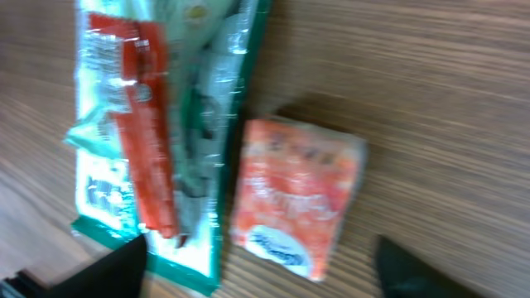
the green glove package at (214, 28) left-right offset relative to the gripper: left: 0.9 inches
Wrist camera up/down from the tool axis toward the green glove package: up
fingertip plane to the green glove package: 2.7 inches
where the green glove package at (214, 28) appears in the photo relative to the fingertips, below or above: above
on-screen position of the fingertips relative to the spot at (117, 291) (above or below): above
